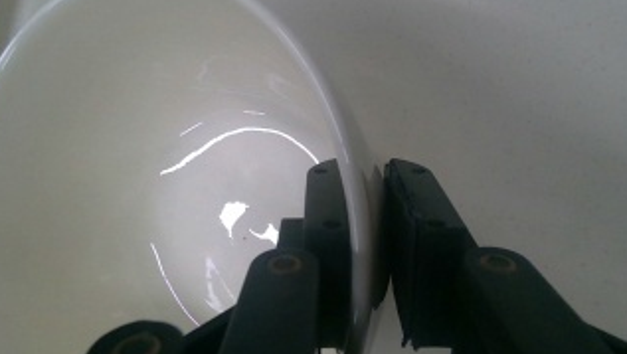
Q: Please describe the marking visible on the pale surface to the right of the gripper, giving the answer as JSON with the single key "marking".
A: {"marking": "fine speckles"}
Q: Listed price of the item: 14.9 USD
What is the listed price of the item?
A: 14.9 USD
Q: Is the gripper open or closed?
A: The gripper is nearly closed, with one jaw on each side of the bowl's wall.
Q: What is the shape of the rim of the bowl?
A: Round and curved
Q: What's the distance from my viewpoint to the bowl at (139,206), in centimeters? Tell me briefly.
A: About 16.1 cm from the camera.
